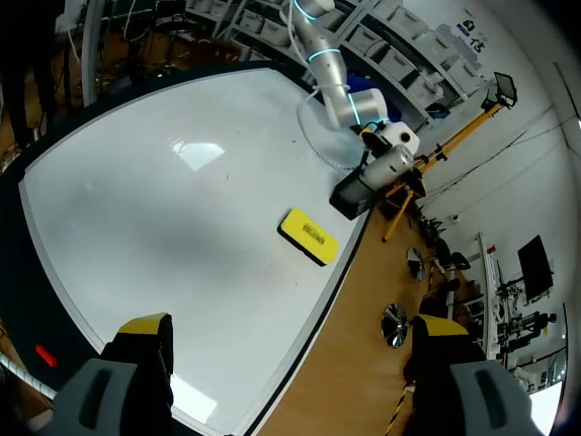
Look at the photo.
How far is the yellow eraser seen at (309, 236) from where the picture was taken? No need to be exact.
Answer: I'd estimate 36 cm.
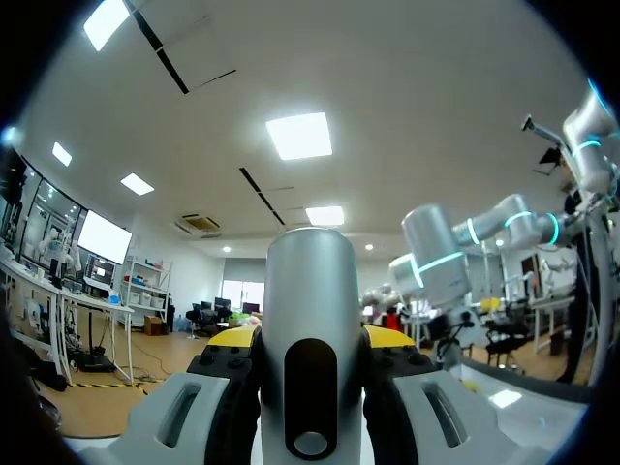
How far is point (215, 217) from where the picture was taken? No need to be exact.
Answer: I'd estimate 372 cm.
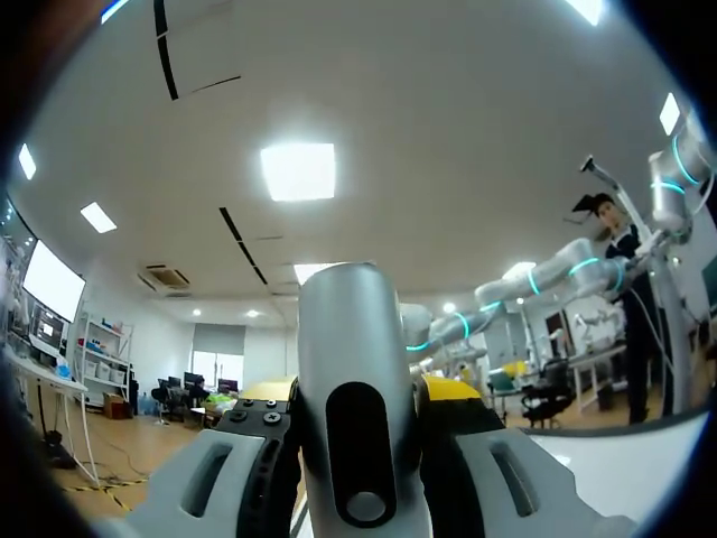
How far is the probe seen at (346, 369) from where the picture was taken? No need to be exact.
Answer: I'd estimate 8 cm.
